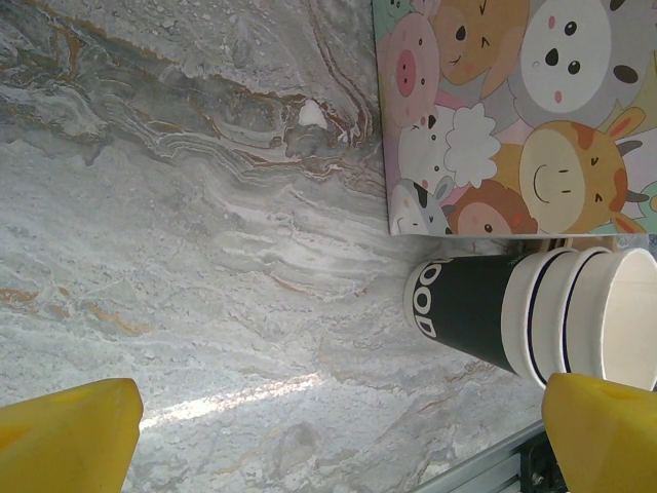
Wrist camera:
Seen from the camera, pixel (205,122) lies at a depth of two hundred twenty-seven millimetres.
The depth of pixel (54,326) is one hundred ninety millimetres.
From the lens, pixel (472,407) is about three hundred seventy millimetres away.
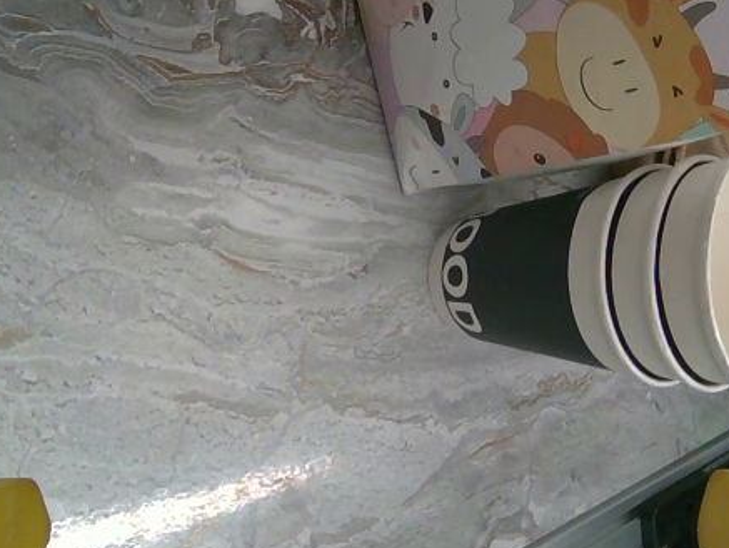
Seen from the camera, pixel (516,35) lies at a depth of two hundred twenty-one millimetres.
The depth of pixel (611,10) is one hundred ninety-four millimetres.
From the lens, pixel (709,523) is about ninety-three millimetres away.
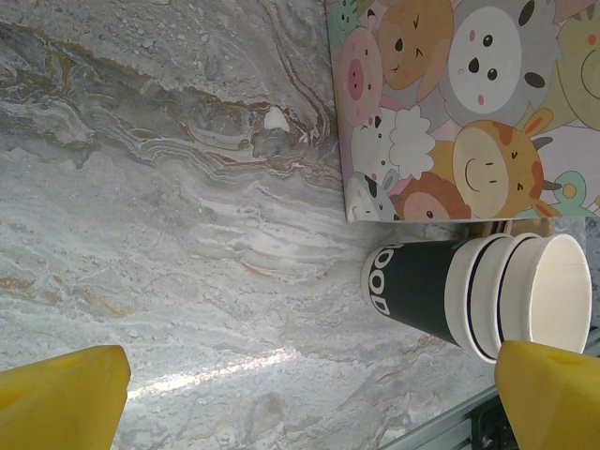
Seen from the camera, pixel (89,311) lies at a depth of two hundred eight millimetres.
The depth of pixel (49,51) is one hundred ninety-seven millimetres.
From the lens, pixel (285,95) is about two hundred eighty millimetres away.
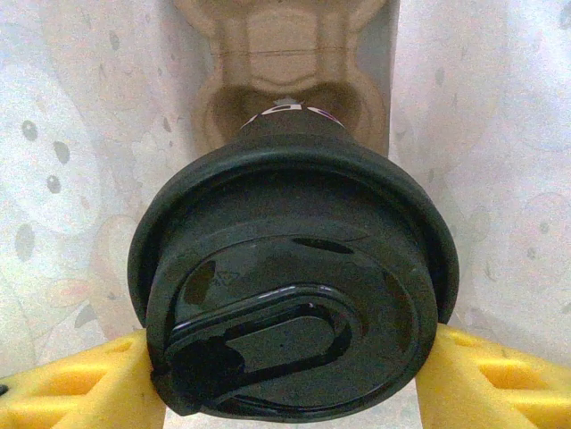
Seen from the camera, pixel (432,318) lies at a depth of eighty millimetres.
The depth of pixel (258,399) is ninety-three millimetres.
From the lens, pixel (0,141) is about one hundred millimetres away.
